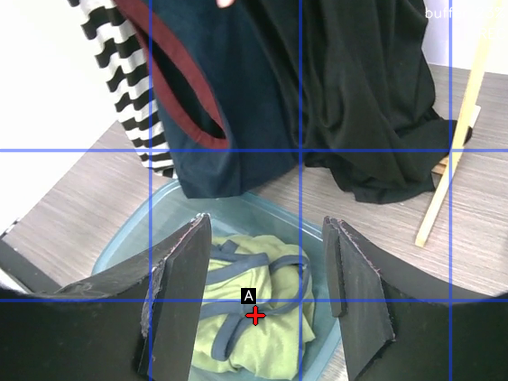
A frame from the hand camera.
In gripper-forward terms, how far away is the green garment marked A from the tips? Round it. 3 in
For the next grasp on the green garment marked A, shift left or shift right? Left
